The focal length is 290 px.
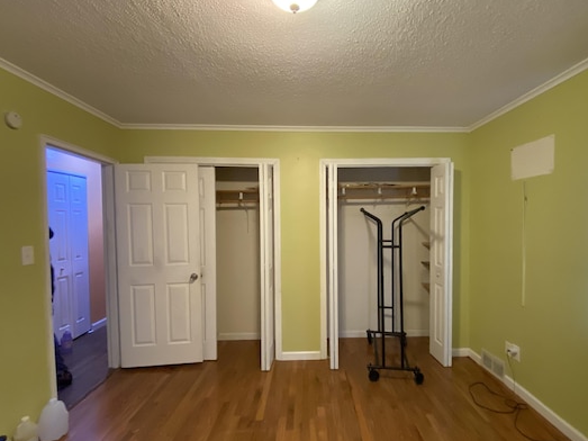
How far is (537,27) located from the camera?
1.39 metres

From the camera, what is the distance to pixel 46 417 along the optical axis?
2.09 metres

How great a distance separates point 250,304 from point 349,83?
9.03ft

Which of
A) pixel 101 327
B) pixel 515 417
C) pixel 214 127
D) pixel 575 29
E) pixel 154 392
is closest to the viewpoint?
pixel 575 29

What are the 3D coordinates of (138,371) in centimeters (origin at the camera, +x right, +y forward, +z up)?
(-151, 299, -150)

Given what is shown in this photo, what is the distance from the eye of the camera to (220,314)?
3.71m

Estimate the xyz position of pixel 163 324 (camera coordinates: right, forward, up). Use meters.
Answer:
(-1.30, 3.05, -1.06)

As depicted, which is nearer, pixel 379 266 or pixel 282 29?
pixel 282 29

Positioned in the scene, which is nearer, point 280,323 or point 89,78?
point 89,78

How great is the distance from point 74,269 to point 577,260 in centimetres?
517

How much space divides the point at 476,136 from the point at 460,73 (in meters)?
1.27

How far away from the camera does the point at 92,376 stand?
2.96 m

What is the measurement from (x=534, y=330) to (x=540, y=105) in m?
1.70

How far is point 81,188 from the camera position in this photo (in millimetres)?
4220

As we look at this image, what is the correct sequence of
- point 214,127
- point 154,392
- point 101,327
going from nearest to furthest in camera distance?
point 154,392 → point 214,127 → point 101,327

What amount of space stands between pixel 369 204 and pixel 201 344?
2.45m

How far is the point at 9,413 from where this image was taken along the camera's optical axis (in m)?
1.92

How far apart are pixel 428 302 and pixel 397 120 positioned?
224 cm

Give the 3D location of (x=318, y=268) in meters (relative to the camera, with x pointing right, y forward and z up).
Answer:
(0.28, 3.07, -0.51)

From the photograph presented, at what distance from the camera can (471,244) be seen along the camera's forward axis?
293 centimetres

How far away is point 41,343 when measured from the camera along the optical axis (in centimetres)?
216

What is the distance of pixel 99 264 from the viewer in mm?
4425
